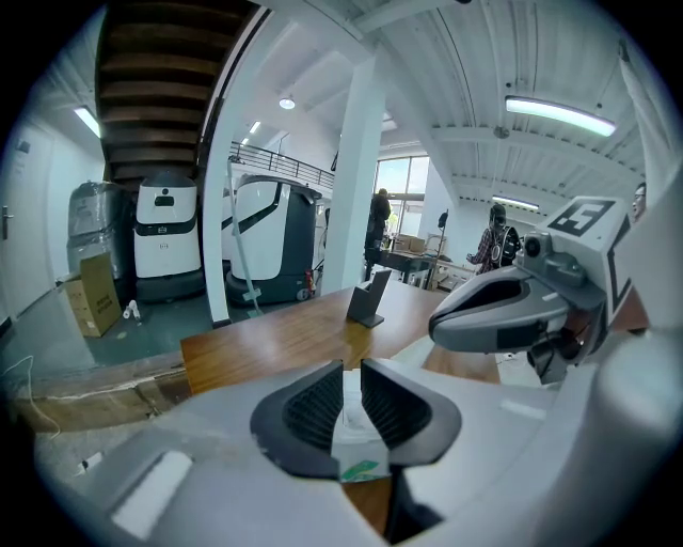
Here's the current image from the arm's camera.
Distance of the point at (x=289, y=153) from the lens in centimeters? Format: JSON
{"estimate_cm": 479.7}
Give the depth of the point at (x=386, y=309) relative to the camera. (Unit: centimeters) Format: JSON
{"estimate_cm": 56.1}
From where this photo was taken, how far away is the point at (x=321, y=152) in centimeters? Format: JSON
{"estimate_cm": 536.3}
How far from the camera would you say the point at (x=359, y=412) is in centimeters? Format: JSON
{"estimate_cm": 14.1}
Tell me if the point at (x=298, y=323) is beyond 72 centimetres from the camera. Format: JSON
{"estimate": false}
